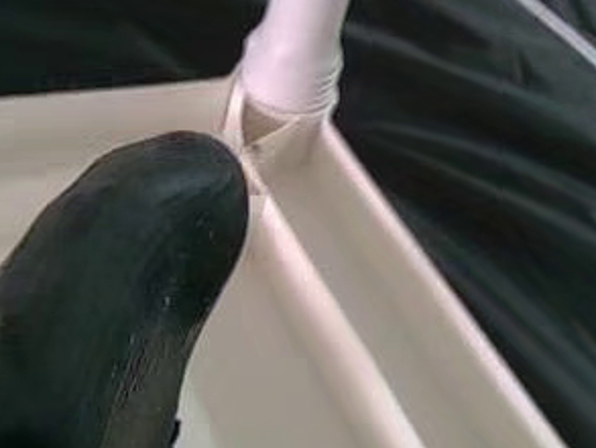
<question>Depth of point (171, 330) from the viewer?
1: 27.3 cm
2: 14.8 cm
3: 8.0 cm</question>
<answer>3</answer>
<question>What is the distance between the camera and point (155, 294)?
1: 7.5 cm
2: 32.4 cm
3: 15.6 cm</question>
<answer>1</answer>
<question>Give me the depth of point (464, 308).
1: 18.0 cm
2: 36.1 cm
3: 25.5 cm
4: 51.1 cm</question>
<answer>2</answer>
<question>Report the depth value at point (175, 104).
1: 24.5 cm
2: 38.2 cm</question>
<answer>2</answer>
<question>What's the range from the camera to point (387, 294)?
1: 15.6 cm
2: 164.5 cm
3: 34.1 cm
4: 74.9 cm</question>
<answer>3</answer>
<question>What's the depth of point (147, 216) in this frame?
1: 7.8 cm
2: 13.2 cm</question>
<answer>1</answer>
<question>If I'm looking through this camera, how far away is point (324, 249)?
1: 3.4 cm
2: 35.6 cm
3: 7.4 cm
4: 16.2 cm</question>
<answer>2</answer>
